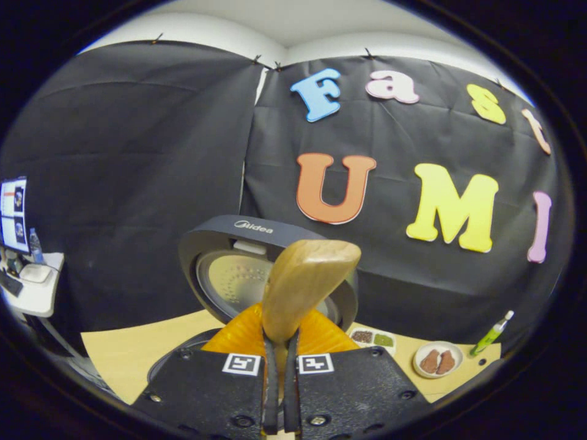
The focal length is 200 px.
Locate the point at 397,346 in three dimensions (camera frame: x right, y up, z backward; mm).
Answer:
(335, -434, -419)

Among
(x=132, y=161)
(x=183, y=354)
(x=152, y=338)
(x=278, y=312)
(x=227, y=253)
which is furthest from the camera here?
(x=132, y=161)

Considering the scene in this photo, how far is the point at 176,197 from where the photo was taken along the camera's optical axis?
2.513ft

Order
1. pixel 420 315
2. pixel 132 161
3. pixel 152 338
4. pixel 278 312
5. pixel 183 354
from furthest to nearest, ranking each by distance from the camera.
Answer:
pixel 132 161
pixel 420 315
pixel 152 338
pixel 278 312
pixel 183 354

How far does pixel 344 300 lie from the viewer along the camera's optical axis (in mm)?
150

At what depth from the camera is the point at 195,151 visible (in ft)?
2.472

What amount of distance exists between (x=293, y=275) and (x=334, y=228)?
66.9 cm

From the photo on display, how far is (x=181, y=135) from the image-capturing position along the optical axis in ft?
2.434

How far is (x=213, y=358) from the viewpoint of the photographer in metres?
0.058

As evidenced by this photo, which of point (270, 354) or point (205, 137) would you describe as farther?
point (205, 137)

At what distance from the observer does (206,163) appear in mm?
758

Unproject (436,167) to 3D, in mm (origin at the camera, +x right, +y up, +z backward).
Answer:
(530, 219, -552)

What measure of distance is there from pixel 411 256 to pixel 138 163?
1.192 m

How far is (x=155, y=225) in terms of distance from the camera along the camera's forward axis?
29.26 inches

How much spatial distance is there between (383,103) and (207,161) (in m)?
0.816

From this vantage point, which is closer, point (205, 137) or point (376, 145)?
point (376, 145)

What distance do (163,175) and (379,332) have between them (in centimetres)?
112.4

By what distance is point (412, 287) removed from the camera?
56.6cm

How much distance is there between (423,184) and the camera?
0.581 meters

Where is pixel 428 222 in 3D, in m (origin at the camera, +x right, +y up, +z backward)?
(0.475, -0.006, -0.569)

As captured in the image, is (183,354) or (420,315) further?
(420,315)

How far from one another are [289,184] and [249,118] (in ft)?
1.399
